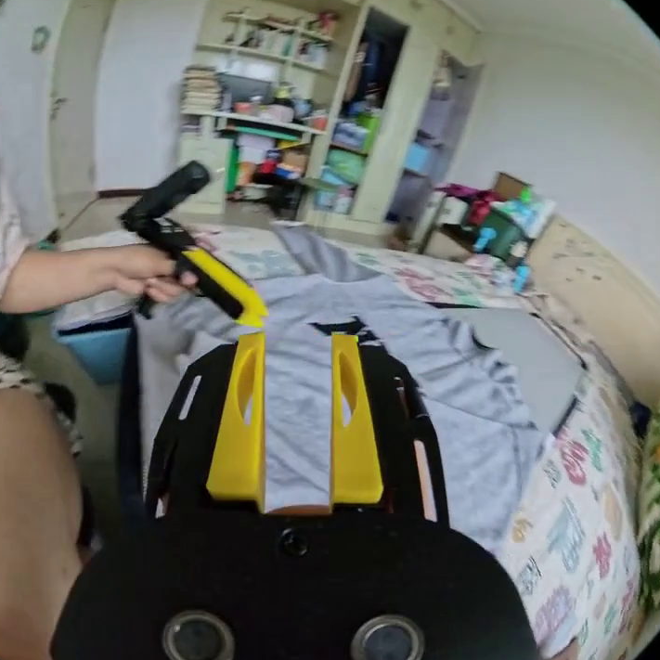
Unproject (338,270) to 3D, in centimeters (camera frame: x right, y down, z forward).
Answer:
(3.7, -24.1, 105.6)

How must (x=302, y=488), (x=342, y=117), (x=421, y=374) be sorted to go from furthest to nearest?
(x=342, y=117)
(x=421, y=374)
(x=302, y=488)

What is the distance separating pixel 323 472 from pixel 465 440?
0.371 m

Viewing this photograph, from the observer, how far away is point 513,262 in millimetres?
2481

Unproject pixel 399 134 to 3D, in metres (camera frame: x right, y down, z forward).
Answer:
(1.050, -2.717, 3.074)

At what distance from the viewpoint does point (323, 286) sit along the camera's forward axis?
90.7 cm

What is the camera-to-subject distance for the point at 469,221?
9.474ft

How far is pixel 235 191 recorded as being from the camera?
10.991 ft

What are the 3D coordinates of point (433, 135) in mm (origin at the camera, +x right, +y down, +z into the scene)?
(1686, -3004, 3332)

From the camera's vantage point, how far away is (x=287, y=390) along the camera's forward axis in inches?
20.10

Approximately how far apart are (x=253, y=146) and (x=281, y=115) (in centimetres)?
59.6

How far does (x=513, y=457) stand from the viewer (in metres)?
0.558

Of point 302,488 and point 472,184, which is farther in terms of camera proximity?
point 472,184

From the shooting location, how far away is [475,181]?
3.142m

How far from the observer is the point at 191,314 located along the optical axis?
596mm

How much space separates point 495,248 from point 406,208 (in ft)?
6.188

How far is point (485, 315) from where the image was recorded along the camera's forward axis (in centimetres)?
130.3

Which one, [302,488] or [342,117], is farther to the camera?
[342,117]

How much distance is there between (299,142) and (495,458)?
386.2 cm

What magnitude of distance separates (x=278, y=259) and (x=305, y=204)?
108.71 inches

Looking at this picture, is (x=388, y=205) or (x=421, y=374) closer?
(x=421, y=374)

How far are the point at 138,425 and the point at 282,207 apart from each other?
3481 mm

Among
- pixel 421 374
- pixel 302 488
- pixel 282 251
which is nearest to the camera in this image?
pixel 302 488
